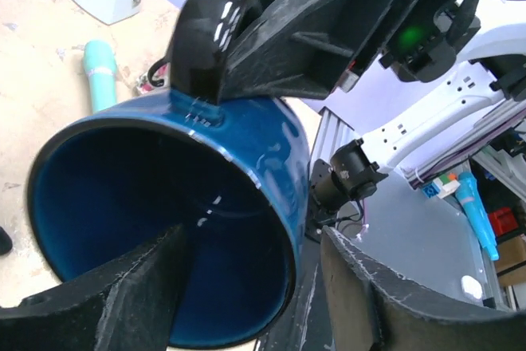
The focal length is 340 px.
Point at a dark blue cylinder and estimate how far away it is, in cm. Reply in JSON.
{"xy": [172, 160], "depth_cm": 16.1}
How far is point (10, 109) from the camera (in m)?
0.430
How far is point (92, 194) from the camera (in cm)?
12.9
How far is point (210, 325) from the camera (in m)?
0.129
